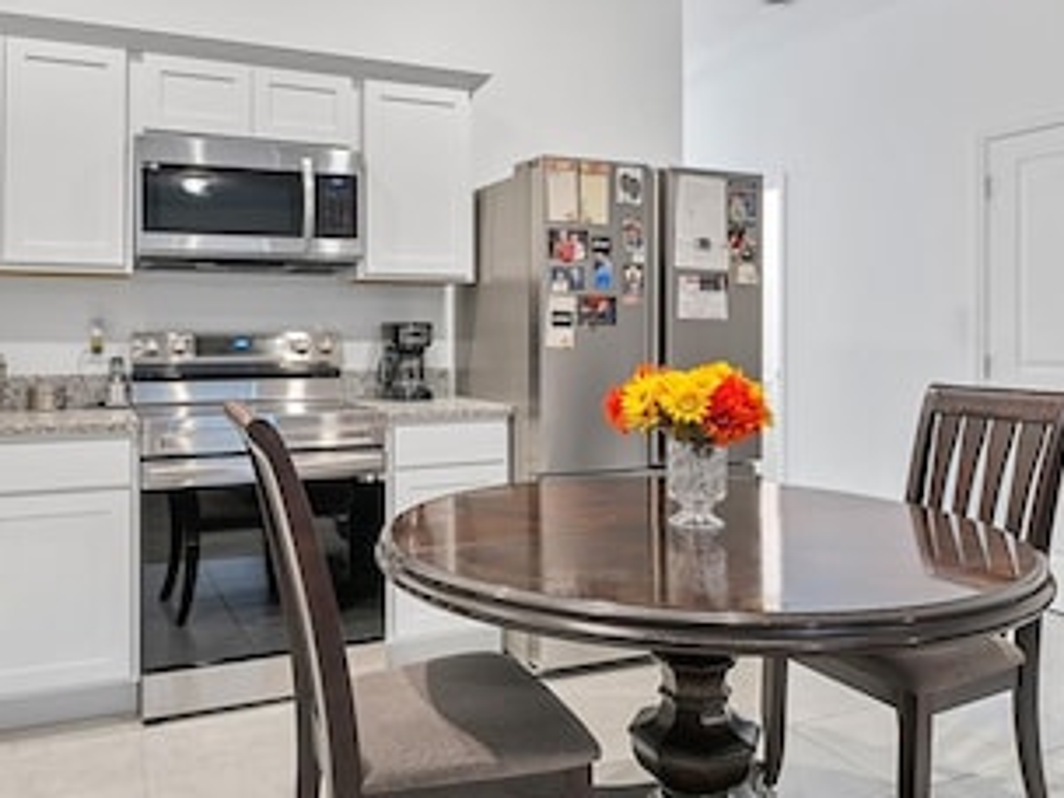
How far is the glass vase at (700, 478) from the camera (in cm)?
204.5
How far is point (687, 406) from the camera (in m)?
1.964
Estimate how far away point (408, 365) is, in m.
3.815
